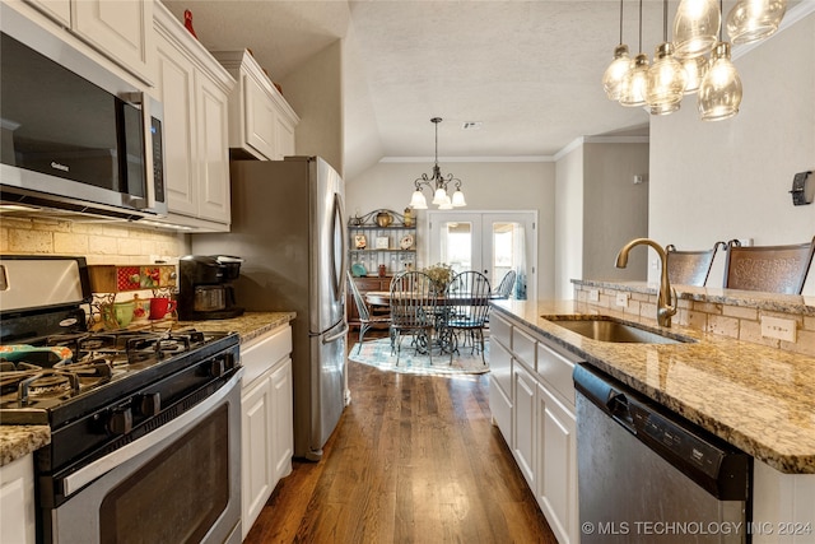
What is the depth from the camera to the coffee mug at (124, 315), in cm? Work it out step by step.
Edges: (125, 301), (125, 327)
Physical size across the view ≈ 10.2 cm
Size in pixels = 327 - 301 = 26 px
Focal length ≈ 390 px
Depth = focal length * physical size / size in pixels = 390 * 10.2 / 26 = 153.0 cm
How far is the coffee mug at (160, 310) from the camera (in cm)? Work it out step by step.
Edges: (149, 308), (175, 308)
Physical size across the view ≈ 12.1 cm
Size in pixels = 175 - 149 = 26 px
Depth = focal length * physical size / size in pixels = 390 * 12.1 / 26 = 181.5 cm
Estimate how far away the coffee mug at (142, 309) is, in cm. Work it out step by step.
Edges: (138, 297), (138, 321)
Physical size across the view ≈ 10.6 cm
Size in pixels = 321 - 297 = 24 px
Depth = focal length * physical size / size in pixels = 390 * 10.6 / 24 = 172.2 cm
